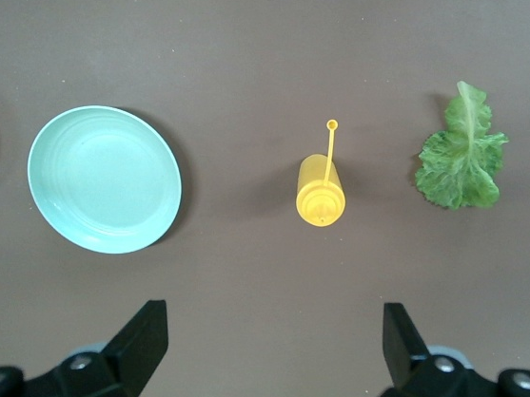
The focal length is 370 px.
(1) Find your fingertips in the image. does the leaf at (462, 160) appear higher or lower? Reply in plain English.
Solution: In the image, the leaf at (462, 160) appears higher than the fingertips.
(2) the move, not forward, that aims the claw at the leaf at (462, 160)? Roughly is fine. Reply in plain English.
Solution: 22 centimeters to the right and 4 centimeters up, then it's aligned.
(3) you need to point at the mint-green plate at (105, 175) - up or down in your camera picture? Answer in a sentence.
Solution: The gripper should go up.
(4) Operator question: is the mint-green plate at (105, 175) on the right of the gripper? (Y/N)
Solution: N
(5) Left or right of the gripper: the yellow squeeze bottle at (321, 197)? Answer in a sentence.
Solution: For the yellow squeeze bottle at (321, 197), it's right.
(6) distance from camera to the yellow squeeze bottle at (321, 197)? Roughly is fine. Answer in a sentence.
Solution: I'd estimate 34 centimeters.
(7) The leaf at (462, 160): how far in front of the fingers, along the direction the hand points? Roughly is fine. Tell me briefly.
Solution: Around 31 centimeters to go.
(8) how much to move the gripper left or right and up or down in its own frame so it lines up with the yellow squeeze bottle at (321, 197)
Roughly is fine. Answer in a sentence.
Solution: In the tool frame, pointing the fingers straight at the yellow squeeze bottle at (321, 197) calls for a shift of 3 centimeters to the right and 2 centimeters up.
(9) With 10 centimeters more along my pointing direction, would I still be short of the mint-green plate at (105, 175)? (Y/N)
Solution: Y
